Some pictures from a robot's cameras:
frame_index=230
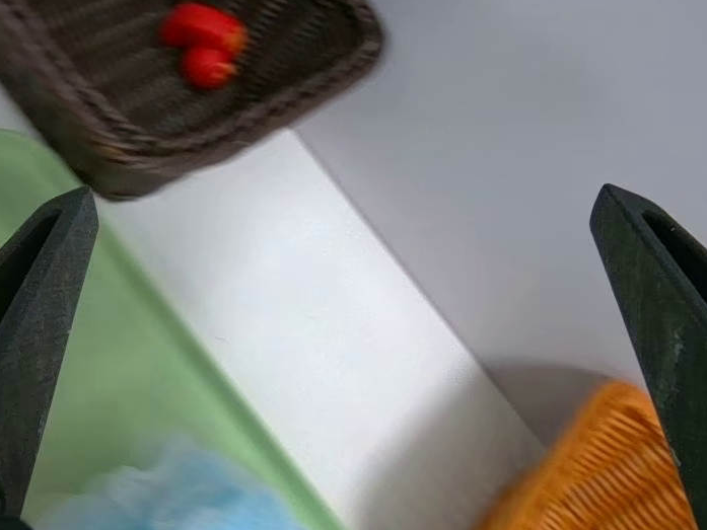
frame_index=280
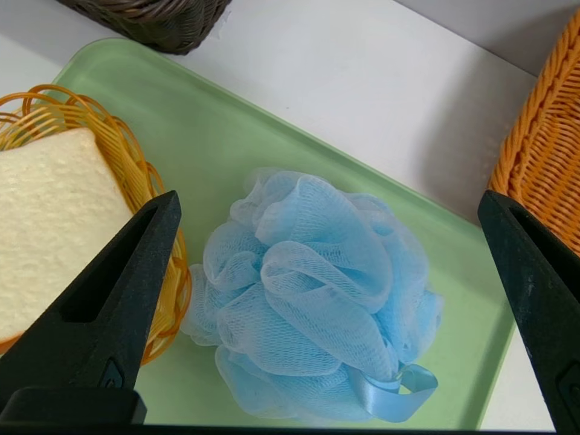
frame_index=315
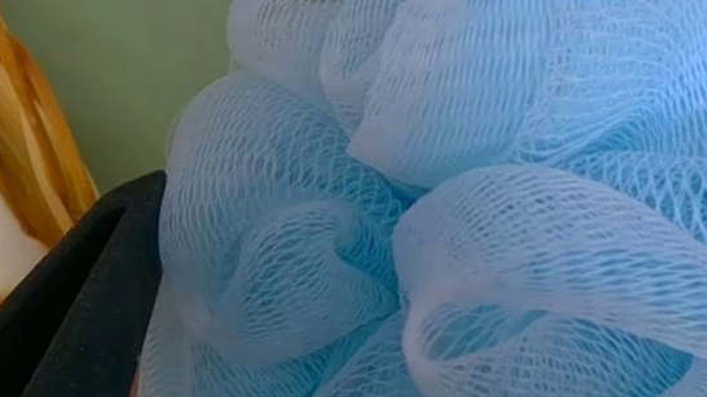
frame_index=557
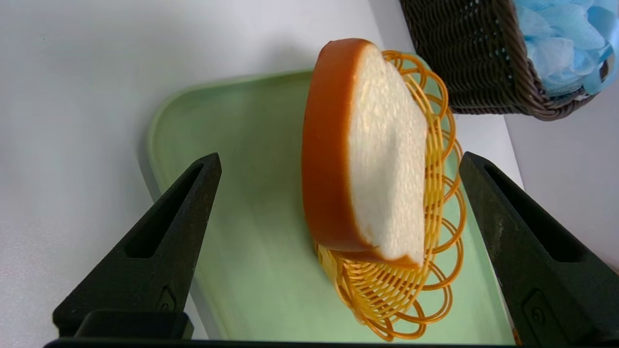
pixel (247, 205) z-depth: 19 cm
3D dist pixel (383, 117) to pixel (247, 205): 9 cm
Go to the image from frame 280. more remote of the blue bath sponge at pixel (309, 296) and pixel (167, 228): the blue bath sponge at pixel (309, 296)
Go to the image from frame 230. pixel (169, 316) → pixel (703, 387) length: 28 cm
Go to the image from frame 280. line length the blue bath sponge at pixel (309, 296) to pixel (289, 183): 6 cm
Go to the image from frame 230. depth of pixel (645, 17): 30 cm
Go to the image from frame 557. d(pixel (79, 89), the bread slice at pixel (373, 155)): 14 cm
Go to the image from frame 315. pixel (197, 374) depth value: 11 cm
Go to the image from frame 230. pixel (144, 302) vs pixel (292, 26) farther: pixel (292, 26)
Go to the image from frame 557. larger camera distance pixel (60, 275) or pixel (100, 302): pixel (60, 275)
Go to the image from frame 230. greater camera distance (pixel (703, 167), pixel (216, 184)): pixel (216, 184)
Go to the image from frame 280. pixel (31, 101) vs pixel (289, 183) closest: pixel (289, 183)
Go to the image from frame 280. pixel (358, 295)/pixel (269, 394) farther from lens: pixel (269, 394)
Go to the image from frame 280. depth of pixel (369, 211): 20 cm
